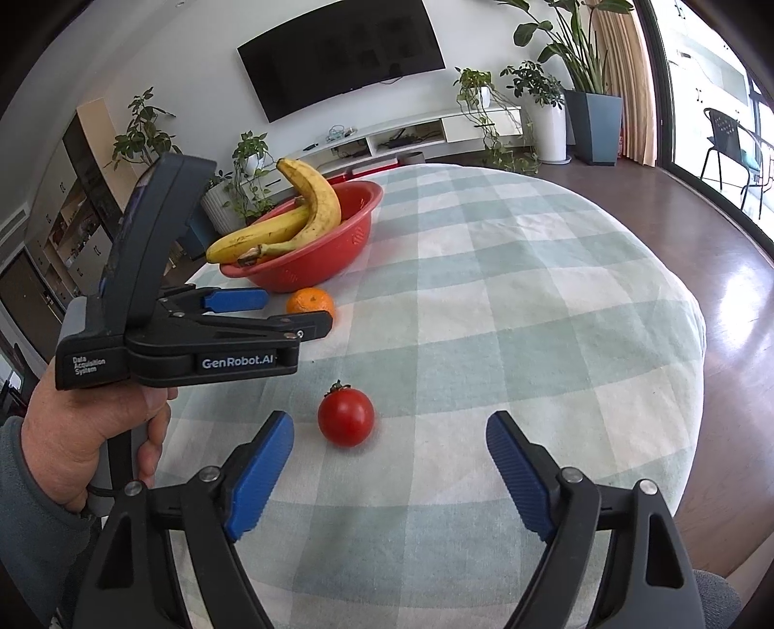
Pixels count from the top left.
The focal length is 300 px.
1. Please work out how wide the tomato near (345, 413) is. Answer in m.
0.031 m
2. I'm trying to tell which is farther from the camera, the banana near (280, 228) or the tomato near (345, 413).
The banana
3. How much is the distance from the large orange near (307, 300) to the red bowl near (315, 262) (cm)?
4.1 cm
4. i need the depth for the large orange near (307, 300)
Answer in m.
0.227 m
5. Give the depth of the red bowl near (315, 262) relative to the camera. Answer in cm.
24.9 cm
